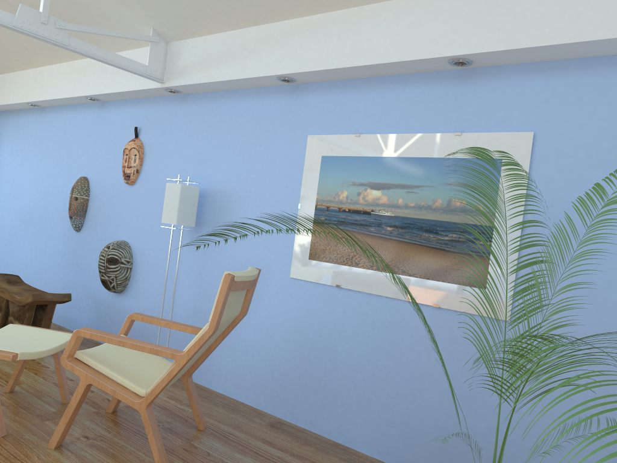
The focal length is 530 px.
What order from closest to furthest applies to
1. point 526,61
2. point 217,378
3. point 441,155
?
1. point 526,61
2. point 441,155
3. point 217,378

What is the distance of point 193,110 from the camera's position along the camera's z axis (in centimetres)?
424

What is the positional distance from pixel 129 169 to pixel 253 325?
194 cm

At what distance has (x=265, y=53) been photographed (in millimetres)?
3526

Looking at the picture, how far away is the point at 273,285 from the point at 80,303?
2427 mm

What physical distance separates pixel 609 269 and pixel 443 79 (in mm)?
1298

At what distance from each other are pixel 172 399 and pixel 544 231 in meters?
2.53

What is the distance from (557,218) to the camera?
2.53 meters

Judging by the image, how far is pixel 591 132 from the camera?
247 centimetres

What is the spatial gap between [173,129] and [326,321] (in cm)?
215

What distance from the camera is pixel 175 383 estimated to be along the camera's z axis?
391 centimetres

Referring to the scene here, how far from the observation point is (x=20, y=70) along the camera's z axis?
5759mm

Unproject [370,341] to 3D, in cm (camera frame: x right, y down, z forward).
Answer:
(36, 64, 310)

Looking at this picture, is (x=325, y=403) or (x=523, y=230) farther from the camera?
(x=325, y=403)

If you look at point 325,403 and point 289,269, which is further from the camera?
point 289,269

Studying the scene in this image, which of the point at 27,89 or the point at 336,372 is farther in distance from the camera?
the point at 27,89

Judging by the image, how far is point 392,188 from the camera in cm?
308

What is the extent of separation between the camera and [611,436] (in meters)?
2.33

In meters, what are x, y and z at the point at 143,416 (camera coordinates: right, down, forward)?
(-0.80, 0.89, 2.57)

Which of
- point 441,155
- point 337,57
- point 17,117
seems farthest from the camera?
point 17,117

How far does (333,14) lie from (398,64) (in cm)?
57

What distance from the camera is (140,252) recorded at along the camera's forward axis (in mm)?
4531

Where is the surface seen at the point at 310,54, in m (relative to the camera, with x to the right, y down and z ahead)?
(0.01, -1.09, 3.29)
